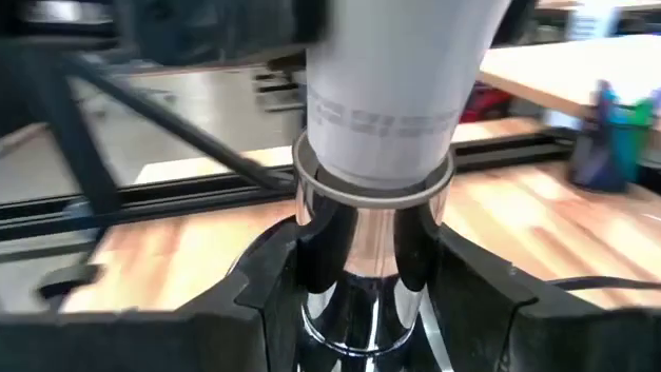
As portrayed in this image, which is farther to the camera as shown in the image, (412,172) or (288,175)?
(288,175)

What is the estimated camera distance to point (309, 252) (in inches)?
3.48

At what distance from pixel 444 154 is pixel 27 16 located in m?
0.133

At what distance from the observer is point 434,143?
0.229ft

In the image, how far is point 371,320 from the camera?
0.300ft

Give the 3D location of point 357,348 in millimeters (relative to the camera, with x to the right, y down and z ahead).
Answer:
(8, 46, 96)

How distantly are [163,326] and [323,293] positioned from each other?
60 millimetres

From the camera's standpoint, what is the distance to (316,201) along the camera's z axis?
3.12 inches

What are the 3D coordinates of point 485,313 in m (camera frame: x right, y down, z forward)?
(0.031, 0.025, 0.067)

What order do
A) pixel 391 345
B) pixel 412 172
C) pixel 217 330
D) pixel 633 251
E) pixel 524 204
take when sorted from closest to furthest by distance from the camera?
pixel 217 330, pixel 412 172, pixel 391 345, pixel 633 251, pixel 524 204

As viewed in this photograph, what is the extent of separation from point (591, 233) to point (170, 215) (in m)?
0.539

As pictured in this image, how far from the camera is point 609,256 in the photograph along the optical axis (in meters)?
0.362

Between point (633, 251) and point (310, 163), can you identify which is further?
point (633, 251)

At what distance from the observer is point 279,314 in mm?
72

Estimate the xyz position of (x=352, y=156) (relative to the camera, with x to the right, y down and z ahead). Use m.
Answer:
(0.005, -0.006, 0.071)

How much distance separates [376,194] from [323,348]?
0.052 metres

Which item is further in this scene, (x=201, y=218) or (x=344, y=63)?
(x=201, y=218)

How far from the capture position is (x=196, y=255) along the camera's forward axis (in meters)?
0.410

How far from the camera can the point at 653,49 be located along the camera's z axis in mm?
917

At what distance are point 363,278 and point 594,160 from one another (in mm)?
511

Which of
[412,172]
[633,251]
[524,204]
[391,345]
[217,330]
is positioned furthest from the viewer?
[524,204]

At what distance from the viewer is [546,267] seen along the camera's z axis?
354 mm

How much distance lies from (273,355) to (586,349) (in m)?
0.053
